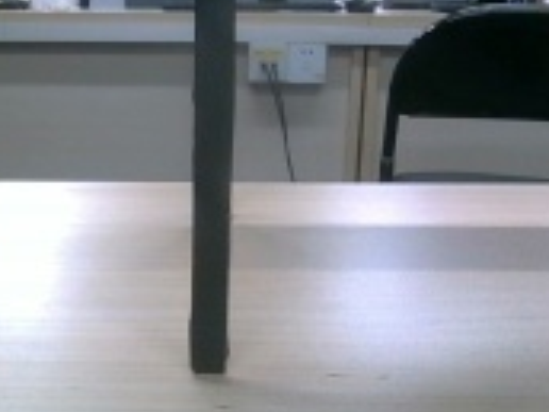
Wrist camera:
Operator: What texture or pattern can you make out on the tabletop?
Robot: It has a faint wood grain with a few small dark marks.
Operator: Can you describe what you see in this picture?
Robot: I see a dark vertical bar in front of me over a pale tabletop, with a black chair and a wall outlet with a cord plugged in behind it.
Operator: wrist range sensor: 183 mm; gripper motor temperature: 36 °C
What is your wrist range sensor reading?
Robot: It reads 183 mm.
Operator: Point [336, 388] vs the black chair @ [547, 94], which is nearer the lens?
Robot: Point [336, 388]
Operator: Do you think point [419, 113] or point [295, 174] is closer to the camera?
Robot: Point [419, 113]
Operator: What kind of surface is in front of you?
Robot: It's a pale tabletop that looks like light wood.
